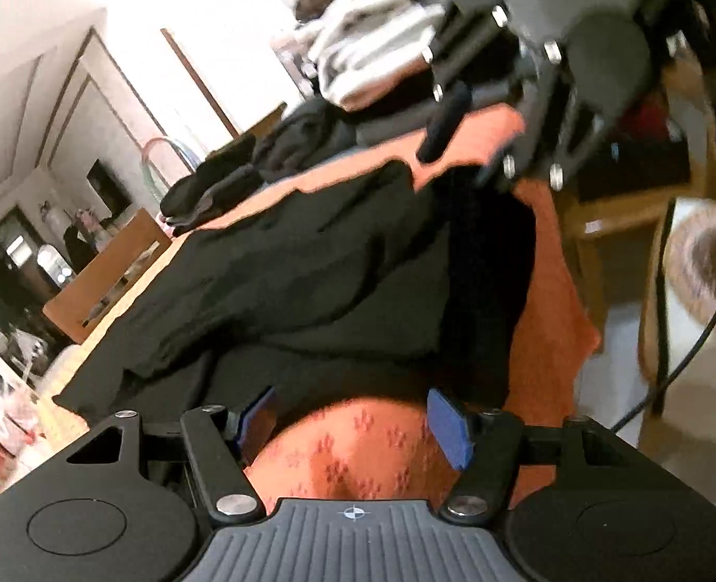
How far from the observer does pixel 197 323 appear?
321mm

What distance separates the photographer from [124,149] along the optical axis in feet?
10.497

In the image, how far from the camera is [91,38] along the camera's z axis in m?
2.324

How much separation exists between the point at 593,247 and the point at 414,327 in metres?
0.729

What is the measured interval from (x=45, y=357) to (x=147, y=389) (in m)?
3.619

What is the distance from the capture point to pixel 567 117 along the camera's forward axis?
140 mm

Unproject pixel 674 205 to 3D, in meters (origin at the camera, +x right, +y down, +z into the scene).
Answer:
(0.629, -0.172, 0.576)

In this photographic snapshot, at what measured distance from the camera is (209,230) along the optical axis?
0.660m

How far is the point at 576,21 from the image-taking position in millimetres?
124

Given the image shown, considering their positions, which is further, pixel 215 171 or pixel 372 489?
pixel 215 171

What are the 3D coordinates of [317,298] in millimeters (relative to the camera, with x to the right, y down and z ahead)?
(-28, 5, 272)

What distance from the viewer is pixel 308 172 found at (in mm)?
653

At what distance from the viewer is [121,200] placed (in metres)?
3.748

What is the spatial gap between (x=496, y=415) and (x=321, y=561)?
6.9 centimetres

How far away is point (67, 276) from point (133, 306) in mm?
4651

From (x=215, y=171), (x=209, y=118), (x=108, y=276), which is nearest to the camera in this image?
(x=215, y=171)

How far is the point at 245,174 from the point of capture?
80.5cm

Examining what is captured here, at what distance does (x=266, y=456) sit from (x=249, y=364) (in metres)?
0.087

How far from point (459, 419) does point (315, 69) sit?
1145 mm

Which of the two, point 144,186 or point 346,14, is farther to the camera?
point 144,186

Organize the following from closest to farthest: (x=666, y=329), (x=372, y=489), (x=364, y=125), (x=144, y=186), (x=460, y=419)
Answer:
(x=460, y=419)
(x=372, y=489)
(x=666, y=329)
(x=364, y=125)
(x=144, y=186)

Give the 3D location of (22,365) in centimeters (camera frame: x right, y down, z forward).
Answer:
(-304.2, 65.8, 253.3)

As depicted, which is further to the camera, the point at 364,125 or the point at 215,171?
the point at 215,171
